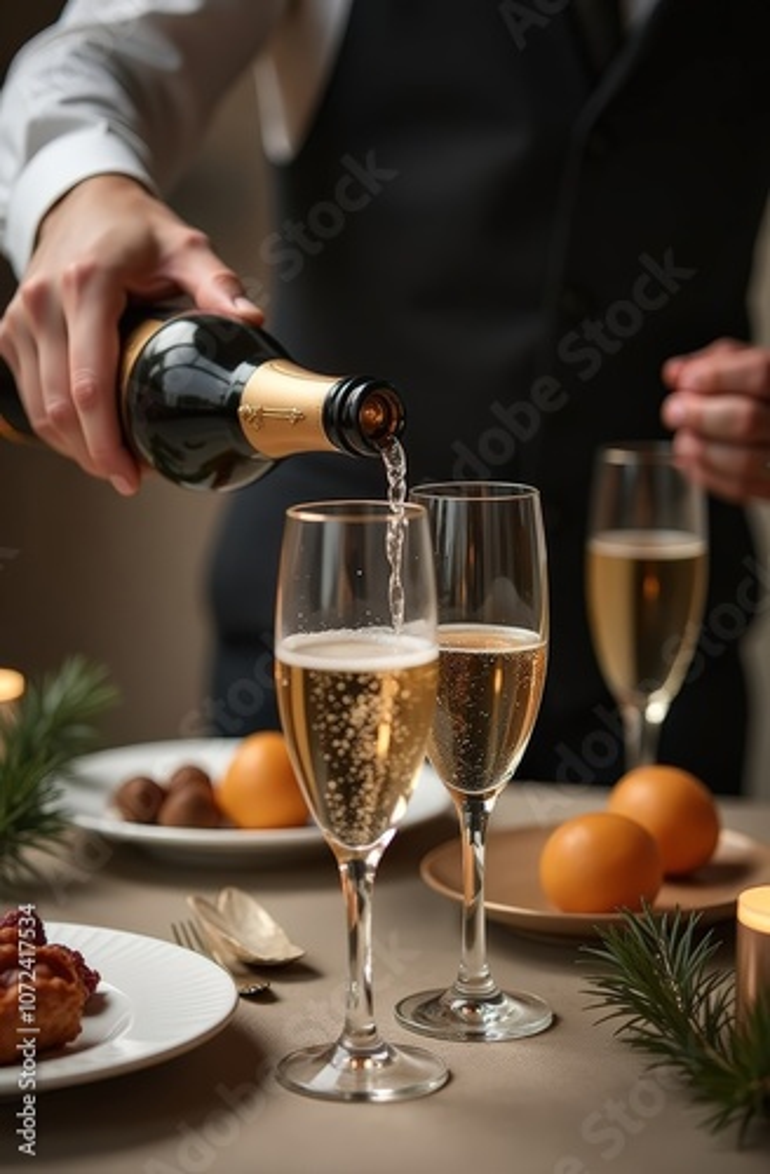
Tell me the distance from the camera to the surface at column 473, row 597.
1.2 meters.
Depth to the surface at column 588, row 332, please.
1.8 meters.
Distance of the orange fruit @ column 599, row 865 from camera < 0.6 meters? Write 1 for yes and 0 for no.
0
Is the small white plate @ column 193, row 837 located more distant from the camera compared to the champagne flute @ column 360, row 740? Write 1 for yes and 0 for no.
1
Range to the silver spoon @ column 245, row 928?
1.2 meters.
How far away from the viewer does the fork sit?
1.2 meters.
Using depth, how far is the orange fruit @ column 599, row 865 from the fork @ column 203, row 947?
0.2 meters.
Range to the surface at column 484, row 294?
1.8 meters.
